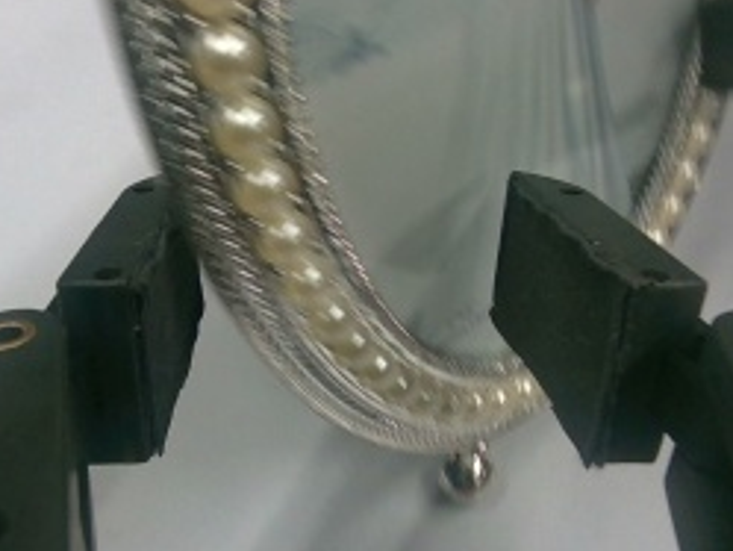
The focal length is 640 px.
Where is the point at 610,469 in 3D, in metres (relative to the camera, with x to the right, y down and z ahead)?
(0.054, 0.043, 0.148)

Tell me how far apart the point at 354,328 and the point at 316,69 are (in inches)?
1.27

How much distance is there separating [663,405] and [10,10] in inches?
10.50

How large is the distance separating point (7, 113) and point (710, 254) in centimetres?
22.2

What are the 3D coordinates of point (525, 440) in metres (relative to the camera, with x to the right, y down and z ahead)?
(0.036, 0.037, 0.151)

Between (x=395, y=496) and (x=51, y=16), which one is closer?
(x=395, y=496)

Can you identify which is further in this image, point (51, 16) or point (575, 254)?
point (51, 16)

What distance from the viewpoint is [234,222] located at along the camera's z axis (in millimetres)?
66

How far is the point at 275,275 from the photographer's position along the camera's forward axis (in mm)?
70

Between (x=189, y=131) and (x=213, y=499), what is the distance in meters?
0.098

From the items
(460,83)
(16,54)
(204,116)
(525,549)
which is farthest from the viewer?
(16,54)

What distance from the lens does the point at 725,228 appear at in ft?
0.636

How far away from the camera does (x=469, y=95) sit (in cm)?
9.9

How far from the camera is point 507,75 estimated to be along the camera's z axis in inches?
4.08

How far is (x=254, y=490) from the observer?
0.138 meters

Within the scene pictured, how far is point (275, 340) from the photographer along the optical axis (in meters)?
0.075

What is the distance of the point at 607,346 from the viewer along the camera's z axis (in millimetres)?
71

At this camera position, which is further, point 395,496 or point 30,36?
point 30,36

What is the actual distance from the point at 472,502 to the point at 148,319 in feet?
0.320

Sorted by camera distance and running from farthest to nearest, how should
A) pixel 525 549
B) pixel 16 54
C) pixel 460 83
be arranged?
1. pixel 16 54
2. pixel 525 549
3. pixel 460 83

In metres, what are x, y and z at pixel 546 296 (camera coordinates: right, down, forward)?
(0.022, 0.002, 0.082)

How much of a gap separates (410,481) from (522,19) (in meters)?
0.096

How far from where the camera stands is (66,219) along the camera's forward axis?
6.99 inches
